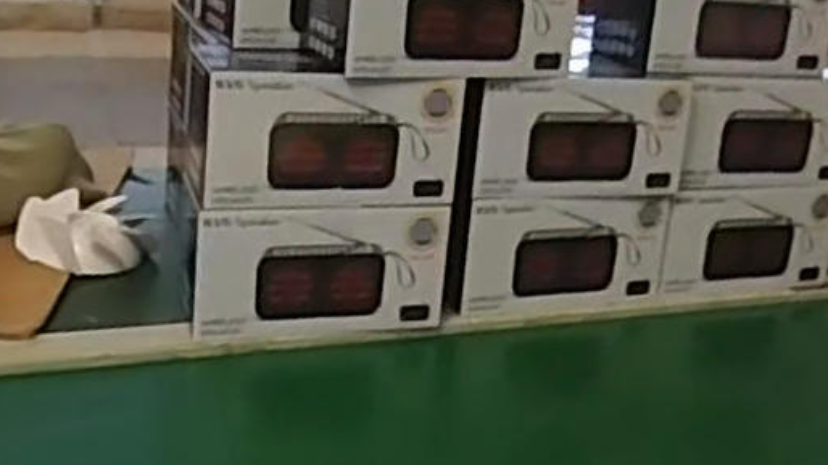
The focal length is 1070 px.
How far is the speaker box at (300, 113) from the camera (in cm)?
84.1
